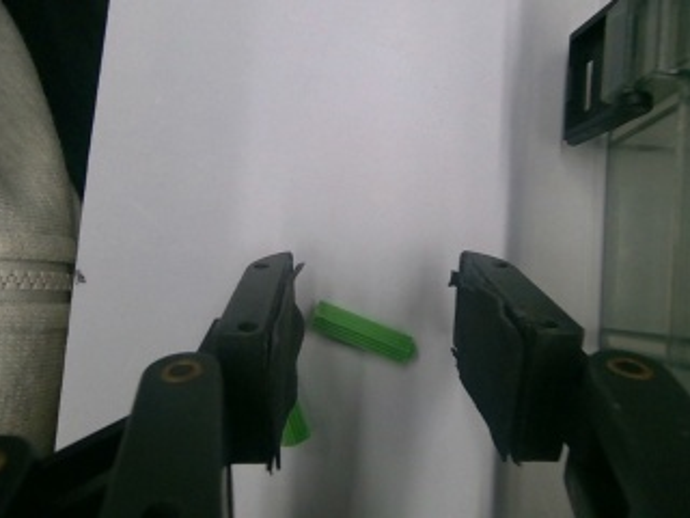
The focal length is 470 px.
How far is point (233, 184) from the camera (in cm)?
11.9
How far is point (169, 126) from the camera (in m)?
0.12
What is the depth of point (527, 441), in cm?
6.8
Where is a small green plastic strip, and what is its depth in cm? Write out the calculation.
Location: (343, 326)
Edge pixels: (316, 315), (416, 355)
Size in pixels = sqrt((416 - 316)**2 + (355 - 315)**2) = 108 px
Physical size ~ 2.6 cm
Distance from the camera = focal length * physical size / size in pixels = 470 * 2.6 / 108 = 11.3 cm
